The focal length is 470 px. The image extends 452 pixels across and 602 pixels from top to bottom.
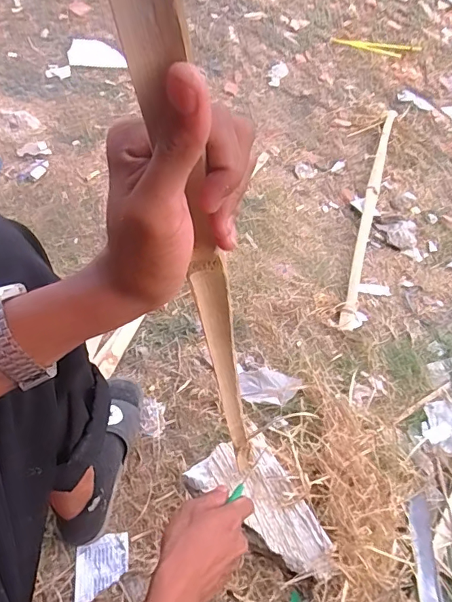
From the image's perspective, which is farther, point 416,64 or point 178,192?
point 416,64

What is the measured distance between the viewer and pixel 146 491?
0.685m

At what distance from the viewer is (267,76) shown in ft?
4.558

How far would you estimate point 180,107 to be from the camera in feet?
0.547

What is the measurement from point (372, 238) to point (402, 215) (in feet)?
0.384

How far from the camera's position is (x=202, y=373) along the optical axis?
0.824 metres

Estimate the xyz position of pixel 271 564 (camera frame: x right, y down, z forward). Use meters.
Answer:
(0.063, 0.370, 0.641)

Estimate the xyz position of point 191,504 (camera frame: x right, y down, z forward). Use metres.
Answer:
(-0.034, 0.197, 0.440)

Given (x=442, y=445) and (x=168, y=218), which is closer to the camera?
(x=168, y=218)

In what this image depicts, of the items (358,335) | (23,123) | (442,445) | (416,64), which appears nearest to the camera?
(442,445)

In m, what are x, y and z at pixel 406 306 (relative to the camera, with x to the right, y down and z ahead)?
(0.374, 0.013, 0.981)

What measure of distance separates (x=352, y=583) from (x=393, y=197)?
34.23 inches

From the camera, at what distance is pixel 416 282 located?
102.6 centimetres

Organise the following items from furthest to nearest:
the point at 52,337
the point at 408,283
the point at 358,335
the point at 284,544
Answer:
the point at 408,283
the point at 358,335
the point at 284,544
the point at 52,337

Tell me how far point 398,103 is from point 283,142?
0.390 meters

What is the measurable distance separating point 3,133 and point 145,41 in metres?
1.158

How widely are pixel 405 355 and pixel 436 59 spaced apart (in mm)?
1118

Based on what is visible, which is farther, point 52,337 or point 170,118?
point 52,337

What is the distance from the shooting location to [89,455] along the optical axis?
1.569 ft

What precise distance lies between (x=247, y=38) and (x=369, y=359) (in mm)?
1115

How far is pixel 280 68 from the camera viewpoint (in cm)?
141.9

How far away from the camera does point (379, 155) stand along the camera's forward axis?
48.45 inches

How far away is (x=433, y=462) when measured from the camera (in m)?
0.770
